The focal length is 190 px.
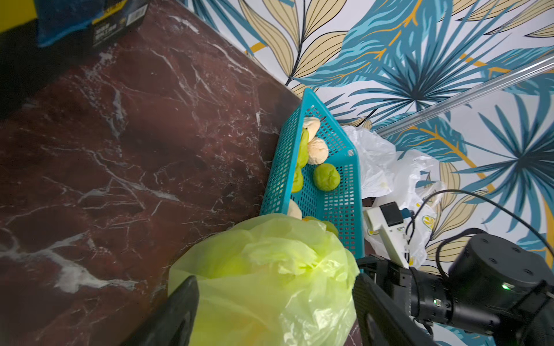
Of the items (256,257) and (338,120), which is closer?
(256,257)

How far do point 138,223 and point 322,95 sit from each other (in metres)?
0.645

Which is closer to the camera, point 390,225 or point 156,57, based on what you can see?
point 390,225

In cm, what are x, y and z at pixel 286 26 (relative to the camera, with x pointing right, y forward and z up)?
(2.6, 47.6, 33.5)

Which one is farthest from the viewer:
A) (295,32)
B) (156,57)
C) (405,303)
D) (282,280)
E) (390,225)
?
(295,32)

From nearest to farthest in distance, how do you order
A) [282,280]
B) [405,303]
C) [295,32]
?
[282,280] → [405,303] → [295,32]

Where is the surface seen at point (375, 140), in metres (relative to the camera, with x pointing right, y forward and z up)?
(0.360, 0.708, 0.109)

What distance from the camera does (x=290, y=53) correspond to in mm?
539

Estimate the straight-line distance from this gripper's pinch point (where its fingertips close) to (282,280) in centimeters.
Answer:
7.5

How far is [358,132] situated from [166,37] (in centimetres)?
63.9

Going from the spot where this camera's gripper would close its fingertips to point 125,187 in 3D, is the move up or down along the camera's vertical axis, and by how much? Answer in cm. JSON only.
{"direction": "up", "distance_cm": 3.3}

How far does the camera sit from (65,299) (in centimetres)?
18.4

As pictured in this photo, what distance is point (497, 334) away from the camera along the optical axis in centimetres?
23.3

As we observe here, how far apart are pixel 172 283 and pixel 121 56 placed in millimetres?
300

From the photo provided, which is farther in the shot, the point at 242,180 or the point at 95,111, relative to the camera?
the point at 242,180

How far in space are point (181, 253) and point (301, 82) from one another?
569 mm

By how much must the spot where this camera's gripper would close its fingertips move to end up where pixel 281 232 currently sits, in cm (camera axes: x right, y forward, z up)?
(0.5, 10.4, -0.8)

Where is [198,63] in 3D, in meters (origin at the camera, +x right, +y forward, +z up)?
(-0.151, 0.378, 0.198)

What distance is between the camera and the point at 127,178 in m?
0.245

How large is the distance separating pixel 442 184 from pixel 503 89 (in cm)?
35.9

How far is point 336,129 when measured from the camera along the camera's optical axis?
20.83 inches

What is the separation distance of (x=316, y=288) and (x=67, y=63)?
0.336 meters

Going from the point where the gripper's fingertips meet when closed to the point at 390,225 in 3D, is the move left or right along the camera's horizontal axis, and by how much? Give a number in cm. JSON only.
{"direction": "right", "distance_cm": 16.8}

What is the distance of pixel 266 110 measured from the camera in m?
0.491

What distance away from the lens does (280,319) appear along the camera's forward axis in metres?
0.147

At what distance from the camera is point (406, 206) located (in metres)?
0.563

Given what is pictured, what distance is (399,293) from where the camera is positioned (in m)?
0.239
